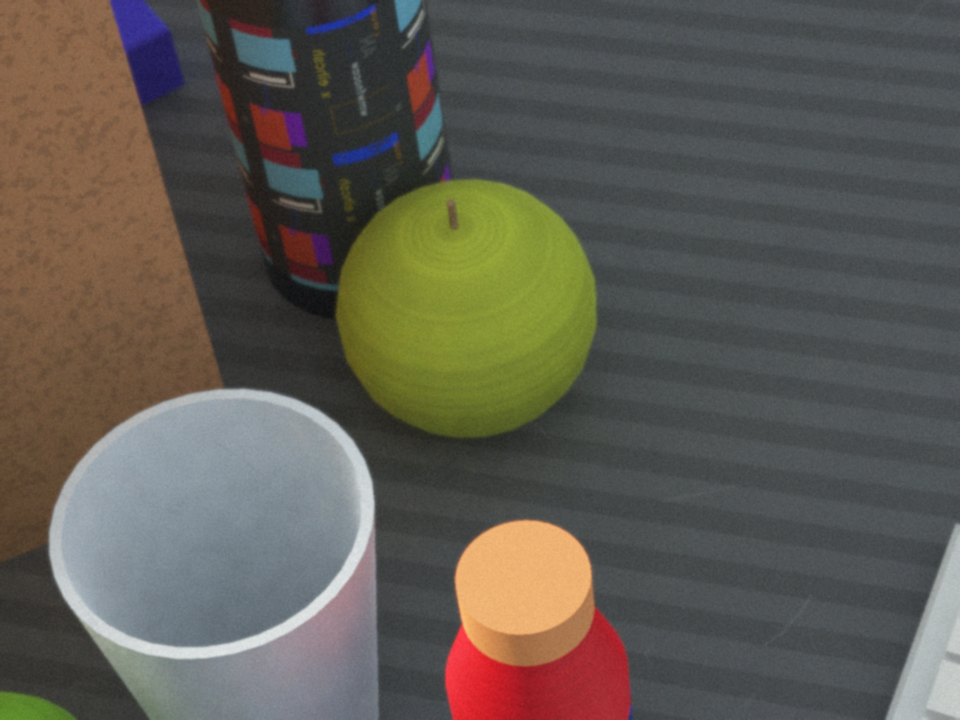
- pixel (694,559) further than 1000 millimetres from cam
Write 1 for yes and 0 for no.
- 0
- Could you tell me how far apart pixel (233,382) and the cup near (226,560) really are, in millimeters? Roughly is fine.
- 106 millimetres
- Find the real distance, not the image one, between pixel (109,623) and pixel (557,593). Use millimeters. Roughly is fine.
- 141 millimetres
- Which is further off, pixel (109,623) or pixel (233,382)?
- pixel (233,382)
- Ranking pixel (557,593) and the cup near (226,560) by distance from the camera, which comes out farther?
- the cup near (226,560)
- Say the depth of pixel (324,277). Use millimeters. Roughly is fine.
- 699 millimetres
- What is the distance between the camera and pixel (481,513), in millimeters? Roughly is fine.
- 661 millimetres
